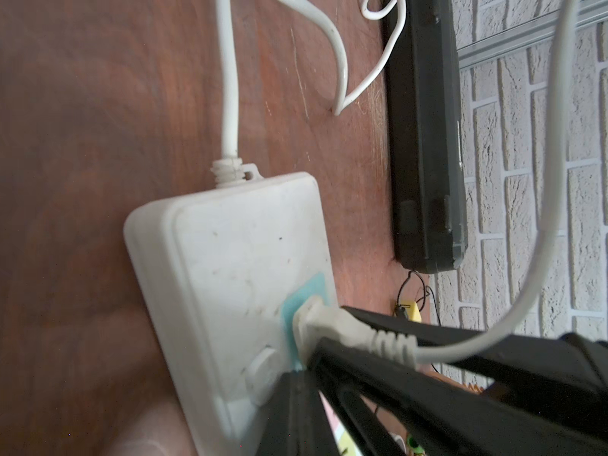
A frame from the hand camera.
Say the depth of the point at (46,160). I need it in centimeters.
Around 6.4 cm.
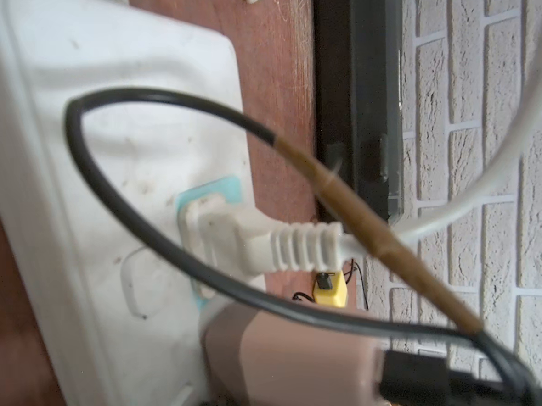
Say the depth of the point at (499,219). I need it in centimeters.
Around 62.1 cm.
